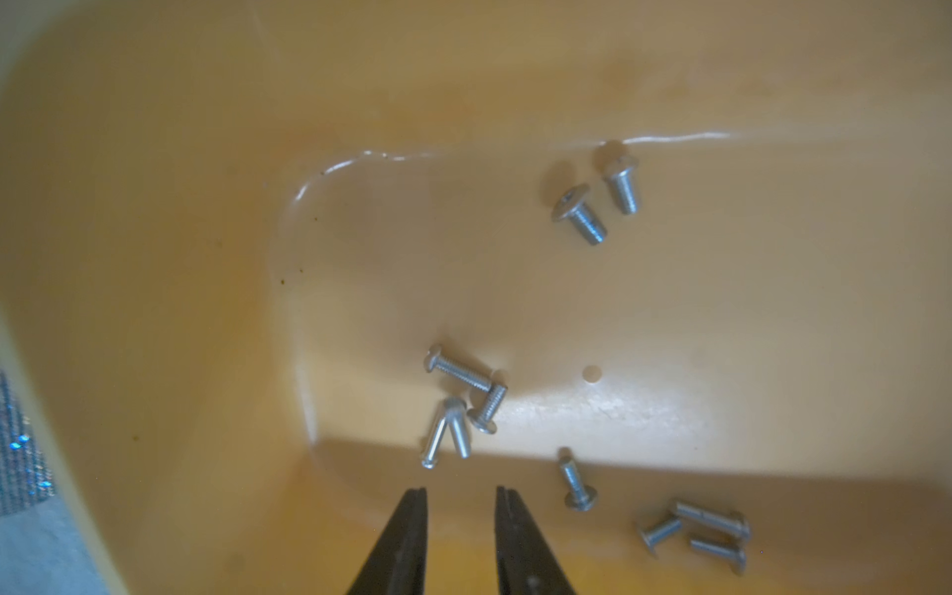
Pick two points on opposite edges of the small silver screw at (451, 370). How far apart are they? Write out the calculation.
Physical size ≈ 2.2 cm
Edges: (427, 354), (481, 390)
Size in the image = √((481 - 427)² + (390 - 354)²) = 65 px
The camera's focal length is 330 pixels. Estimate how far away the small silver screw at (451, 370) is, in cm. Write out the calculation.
Depth = focal length · physical size / size in the image = 330 · 2.2 / 65 = 11.2 cm
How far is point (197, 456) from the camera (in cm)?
9.7
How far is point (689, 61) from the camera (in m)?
0.078
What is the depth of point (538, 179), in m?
0.092
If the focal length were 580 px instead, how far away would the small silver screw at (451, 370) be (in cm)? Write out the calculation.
Depth = focal length · physical size / size in the image = 580 · 2.2 / 65 = 19.6 cm
